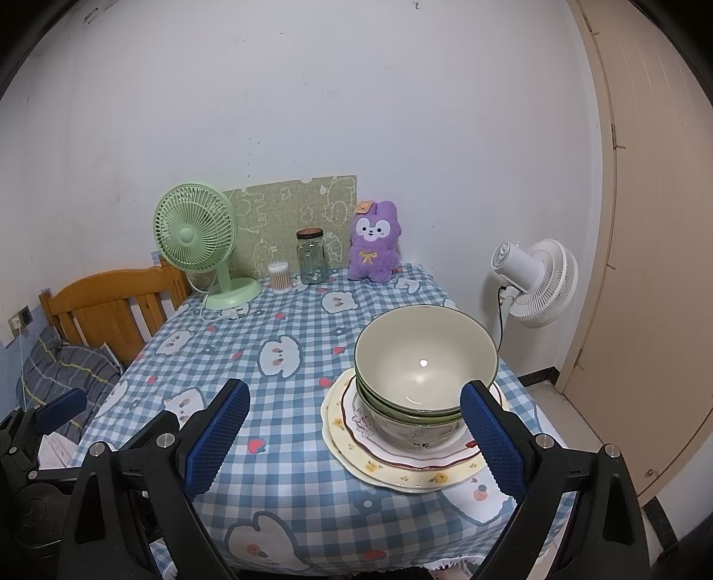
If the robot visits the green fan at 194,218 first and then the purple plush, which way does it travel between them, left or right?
right

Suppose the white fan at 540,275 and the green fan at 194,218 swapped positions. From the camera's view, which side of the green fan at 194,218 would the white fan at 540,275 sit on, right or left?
left

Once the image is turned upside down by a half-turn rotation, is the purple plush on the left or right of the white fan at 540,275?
right

